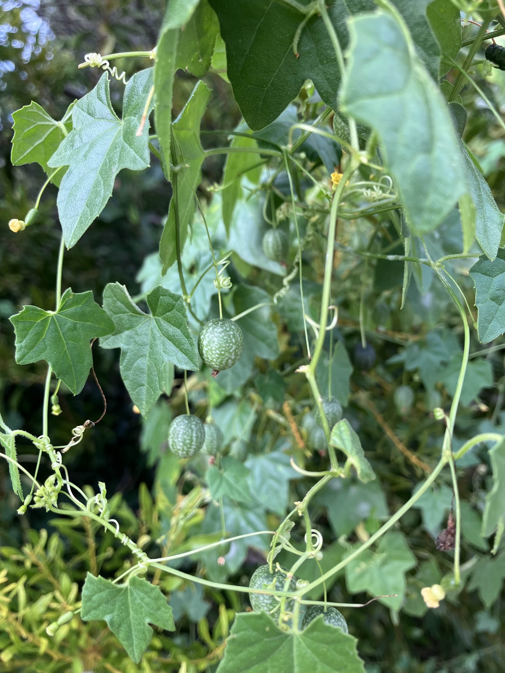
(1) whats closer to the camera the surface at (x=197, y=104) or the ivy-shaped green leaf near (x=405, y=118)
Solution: ivy-shaped green leaf near (x=405, y=118)
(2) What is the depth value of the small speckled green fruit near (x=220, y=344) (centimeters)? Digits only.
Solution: 31
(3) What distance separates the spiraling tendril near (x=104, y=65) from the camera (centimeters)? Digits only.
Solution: 29
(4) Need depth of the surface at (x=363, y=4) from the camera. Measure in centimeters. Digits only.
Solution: 26
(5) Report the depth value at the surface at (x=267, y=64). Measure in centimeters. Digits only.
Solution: 28
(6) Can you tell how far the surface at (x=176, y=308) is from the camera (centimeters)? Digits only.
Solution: 31
